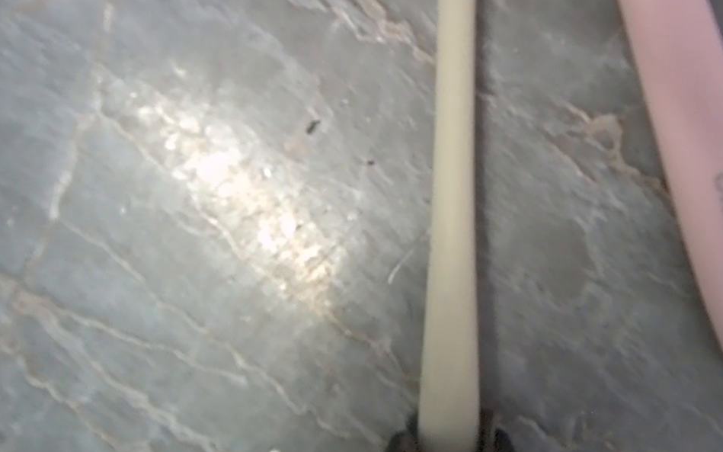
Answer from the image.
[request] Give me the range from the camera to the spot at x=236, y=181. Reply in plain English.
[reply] 9.6 cm.
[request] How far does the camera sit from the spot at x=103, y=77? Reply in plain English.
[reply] It's roughly 9.7 cm from the lens.
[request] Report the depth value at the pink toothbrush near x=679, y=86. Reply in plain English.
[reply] Estimated at 7.1 cm.
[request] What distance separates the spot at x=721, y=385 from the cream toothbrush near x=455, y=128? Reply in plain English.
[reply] I get 6.5 cm.
